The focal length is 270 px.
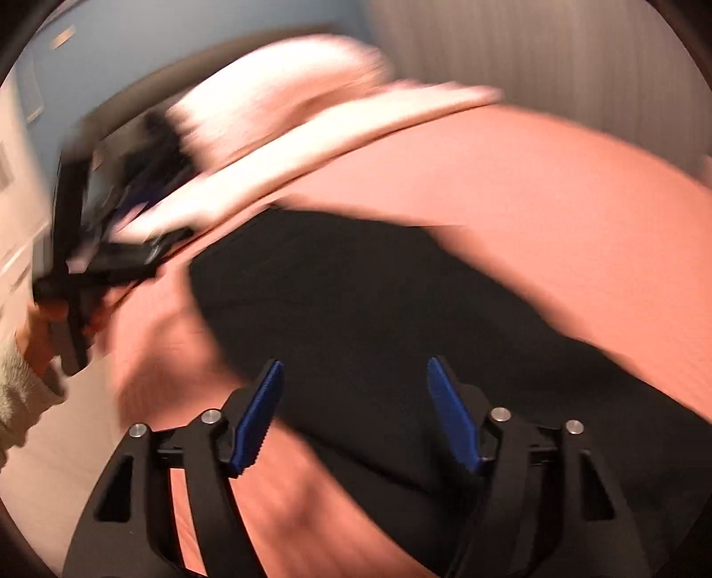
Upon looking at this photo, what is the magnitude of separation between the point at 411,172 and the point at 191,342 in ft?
1.544

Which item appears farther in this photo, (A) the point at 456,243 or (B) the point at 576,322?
(A) the point at 456,243

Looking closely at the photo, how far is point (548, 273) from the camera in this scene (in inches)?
10.34

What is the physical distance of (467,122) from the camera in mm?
696

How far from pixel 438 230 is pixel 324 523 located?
1.136 feet

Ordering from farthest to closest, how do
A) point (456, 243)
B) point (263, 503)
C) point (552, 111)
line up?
point (552, 111), point (456, 243), point (263, 503)

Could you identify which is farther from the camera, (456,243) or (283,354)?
(456,243)

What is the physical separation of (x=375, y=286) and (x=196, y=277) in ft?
0.972

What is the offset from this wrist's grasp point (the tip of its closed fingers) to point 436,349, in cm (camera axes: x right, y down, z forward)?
(7.0, 1.5, 9.7)

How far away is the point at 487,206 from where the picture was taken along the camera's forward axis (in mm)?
370

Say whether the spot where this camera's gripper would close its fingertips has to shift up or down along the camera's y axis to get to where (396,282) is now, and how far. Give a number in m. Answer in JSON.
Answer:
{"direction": "up", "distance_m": 0.044}

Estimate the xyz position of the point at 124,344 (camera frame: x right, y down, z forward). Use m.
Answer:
(-0.381, 0.091, 0.327)

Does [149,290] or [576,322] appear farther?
[149,290]

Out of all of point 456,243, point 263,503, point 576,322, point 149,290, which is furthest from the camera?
point 149,290

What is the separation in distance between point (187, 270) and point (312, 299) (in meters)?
0.277

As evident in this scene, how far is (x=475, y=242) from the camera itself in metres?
0.320

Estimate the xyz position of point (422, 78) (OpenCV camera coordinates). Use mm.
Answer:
(486, -1500, 1459)

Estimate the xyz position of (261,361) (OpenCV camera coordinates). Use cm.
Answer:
(-9.2, 7.1, 25.4)

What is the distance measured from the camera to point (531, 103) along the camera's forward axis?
1031 millimetres

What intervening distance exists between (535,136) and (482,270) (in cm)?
62.8

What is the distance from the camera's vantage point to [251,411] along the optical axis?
8.1 centimetres

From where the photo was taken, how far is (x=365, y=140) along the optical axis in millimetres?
668

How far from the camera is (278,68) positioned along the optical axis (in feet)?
2.266

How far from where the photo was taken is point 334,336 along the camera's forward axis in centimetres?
25.7

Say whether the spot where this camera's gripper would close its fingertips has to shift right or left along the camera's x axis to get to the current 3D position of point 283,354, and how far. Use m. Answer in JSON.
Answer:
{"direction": "left", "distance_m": 0.069}

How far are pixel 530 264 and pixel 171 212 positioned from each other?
2.418 ft

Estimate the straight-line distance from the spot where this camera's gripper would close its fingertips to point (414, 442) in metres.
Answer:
0.073
